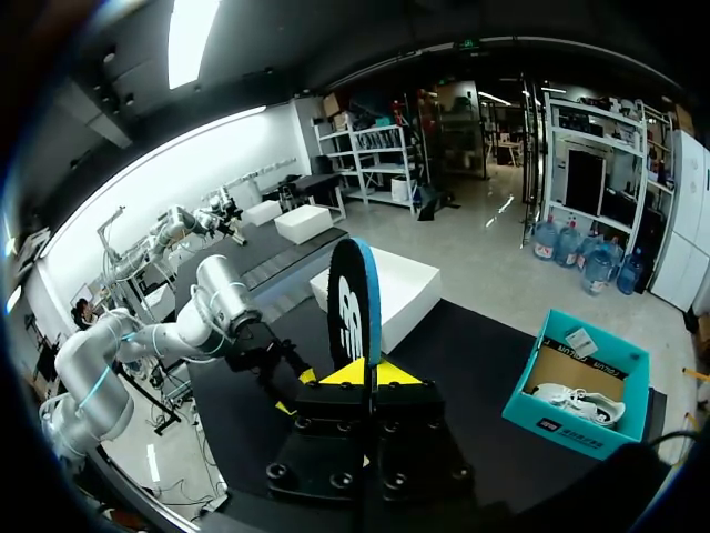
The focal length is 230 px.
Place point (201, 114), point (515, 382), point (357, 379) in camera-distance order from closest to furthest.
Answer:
point (357, 379) → point (515, 382) → point (201, 114)

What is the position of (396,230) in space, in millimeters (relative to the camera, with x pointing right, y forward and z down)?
(346, 3197, -597)

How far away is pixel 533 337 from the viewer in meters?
0.611

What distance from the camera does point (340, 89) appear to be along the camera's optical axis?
3.650 metres

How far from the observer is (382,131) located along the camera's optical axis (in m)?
3.147

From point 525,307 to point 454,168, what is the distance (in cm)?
464.2

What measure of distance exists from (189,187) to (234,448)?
14.366ft

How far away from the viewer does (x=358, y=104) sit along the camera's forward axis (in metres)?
2.834

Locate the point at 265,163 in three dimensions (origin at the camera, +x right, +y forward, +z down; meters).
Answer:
(-2.102, 3.917, -2.172)

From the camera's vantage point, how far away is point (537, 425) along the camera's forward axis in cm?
35.6

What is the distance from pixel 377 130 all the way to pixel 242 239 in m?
2.619

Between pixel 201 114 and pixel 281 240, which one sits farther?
pixel 201 114

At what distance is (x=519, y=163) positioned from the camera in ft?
15.286

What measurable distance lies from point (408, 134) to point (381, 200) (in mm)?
1333

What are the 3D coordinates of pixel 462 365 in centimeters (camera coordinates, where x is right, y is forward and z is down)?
(26.4, 60.9, 27.1)

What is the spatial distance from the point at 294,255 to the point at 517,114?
593.9cm

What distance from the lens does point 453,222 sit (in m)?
3.107

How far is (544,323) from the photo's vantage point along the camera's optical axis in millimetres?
507

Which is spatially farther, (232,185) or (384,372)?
(232,185)

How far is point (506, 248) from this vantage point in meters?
2.356

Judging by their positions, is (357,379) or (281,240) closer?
(357,379)

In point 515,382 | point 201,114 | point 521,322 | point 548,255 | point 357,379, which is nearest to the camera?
point 357,379

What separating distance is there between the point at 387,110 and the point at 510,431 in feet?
12.017
